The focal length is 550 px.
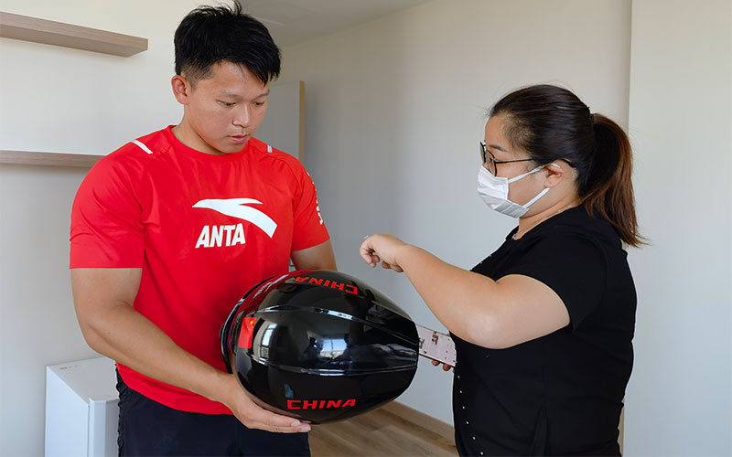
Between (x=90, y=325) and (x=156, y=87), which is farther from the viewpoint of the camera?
(x=156, y=87)

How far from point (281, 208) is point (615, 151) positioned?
81 centimetres

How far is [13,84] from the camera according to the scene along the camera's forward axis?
1.88 m

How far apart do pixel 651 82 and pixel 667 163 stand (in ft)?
1.10

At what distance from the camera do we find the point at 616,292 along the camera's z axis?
106cm

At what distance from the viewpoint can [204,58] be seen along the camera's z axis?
1.25 m

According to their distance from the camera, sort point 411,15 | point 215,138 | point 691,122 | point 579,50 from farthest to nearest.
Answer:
point 411,15 → point 579,50 → point 691,122 → point 215,138

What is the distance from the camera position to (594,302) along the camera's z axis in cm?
100

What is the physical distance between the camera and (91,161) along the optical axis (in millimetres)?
1910

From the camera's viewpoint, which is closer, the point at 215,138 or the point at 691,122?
the point at 215,138

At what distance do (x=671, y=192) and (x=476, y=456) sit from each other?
1517 mm

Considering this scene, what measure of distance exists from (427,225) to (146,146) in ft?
7.86

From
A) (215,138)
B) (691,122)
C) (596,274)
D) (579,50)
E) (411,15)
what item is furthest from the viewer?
(411,15)

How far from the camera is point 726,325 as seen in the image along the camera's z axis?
2.04 metres

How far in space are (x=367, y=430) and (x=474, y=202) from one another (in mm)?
1545

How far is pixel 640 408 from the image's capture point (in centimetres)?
230

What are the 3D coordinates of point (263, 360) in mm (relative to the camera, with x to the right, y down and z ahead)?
(-200, 257, 1071)

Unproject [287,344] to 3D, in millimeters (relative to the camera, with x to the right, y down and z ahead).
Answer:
(-152, 225, 1069)

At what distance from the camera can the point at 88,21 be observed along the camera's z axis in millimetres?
2008

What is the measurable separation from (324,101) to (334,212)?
87 cm

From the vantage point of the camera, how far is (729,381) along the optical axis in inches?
80.0

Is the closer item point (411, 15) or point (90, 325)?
point (90, 325)

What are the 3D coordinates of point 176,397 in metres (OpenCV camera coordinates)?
(-0.44, 0.39, 1.28)
